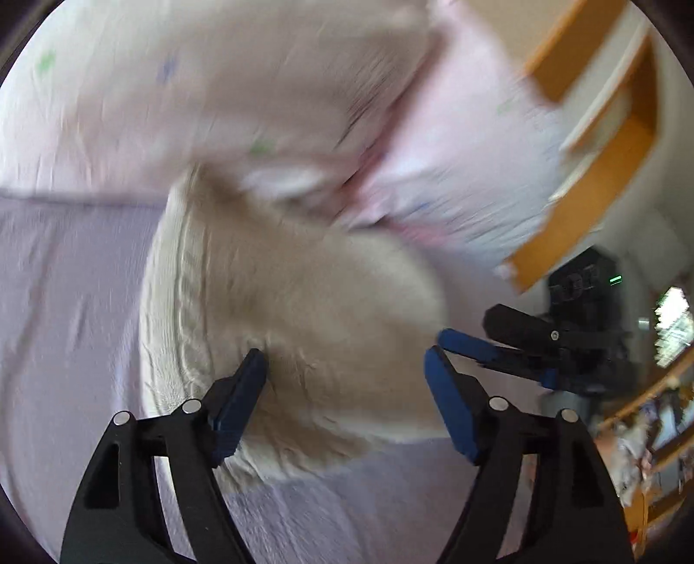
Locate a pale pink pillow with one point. x=216, y=87
